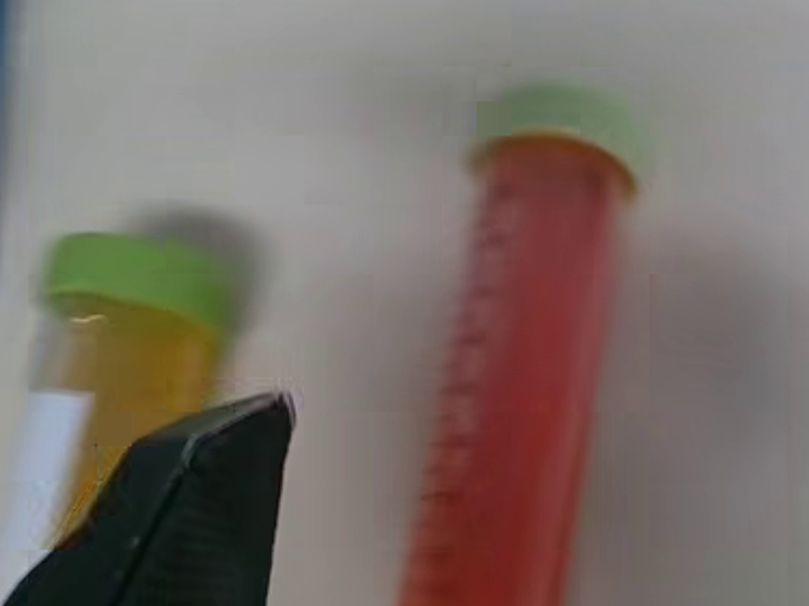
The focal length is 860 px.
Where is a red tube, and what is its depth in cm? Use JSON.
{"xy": [516, 430], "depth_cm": 14.6}
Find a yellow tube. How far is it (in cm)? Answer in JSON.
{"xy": [113, 367], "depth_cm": 16.1}
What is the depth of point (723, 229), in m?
0.165
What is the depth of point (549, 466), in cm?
14.5
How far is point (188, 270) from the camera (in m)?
0.156
